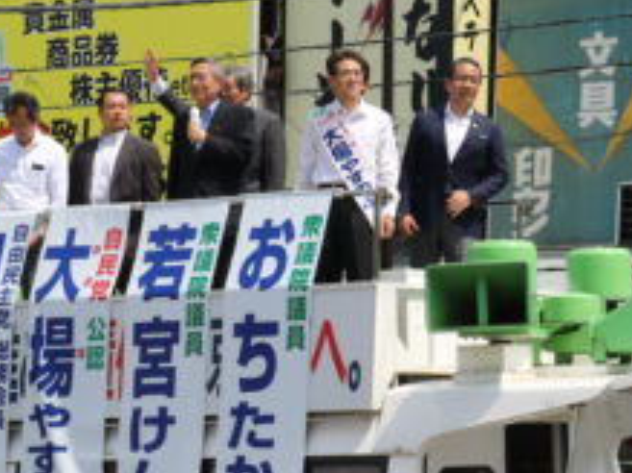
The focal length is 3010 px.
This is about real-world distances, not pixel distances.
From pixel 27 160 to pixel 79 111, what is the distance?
619 inches

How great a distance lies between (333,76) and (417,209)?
0.98 m

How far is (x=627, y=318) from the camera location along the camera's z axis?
1631 cm

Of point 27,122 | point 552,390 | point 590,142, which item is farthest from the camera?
point 590,142

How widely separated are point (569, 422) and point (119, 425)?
2.92 meters

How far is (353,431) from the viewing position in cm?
1633

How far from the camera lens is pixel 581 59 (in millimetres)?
32657

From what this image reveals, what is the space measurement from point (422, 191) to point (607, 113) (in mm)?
14502

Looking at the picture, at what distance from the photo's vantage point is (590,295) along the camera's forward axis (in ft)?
54.0

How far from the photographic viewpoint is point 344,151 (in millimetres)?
17966

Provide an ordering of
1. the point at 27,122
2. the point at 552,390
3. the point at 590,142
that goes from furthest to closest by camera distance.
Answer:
the point at 590,142, the point at 27,122, the point at 552,390

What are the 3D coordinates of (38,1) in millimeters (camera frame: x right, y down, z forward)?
(-3307, -2811, 36201)

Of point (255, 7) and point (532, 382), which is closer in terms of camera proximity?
point (532, 382)

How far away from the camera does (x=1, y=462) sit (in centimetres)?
1798

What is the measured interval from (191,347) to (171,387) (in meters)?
0.26

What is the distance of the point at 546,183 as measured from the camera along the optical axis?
108 feet

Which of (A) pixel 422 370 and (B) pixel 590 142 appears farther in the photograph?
(B) pixel 590 142

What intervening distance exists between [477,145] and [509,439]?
2.32m

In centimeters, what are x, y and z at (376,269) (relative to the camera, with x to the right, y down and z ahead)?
(34, 19, 1694)

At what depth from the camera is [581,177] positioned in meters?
32.5

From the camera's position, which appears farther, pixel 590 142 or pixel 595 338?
pixel 590 142

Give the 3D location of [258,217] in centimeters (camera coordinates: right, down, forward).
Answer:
(-33, -11, 1724)

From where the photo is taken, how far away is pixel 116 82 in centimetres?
3493
